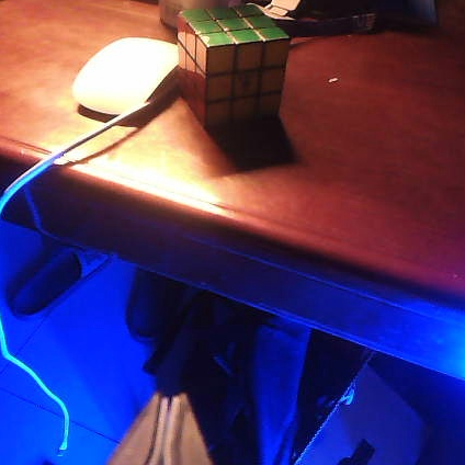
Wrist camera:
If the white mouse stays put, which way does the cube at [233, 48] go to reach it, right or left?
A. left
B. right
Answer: A.
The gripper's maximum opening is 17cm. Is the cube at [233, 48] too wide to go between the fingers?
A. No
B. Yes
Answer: A.
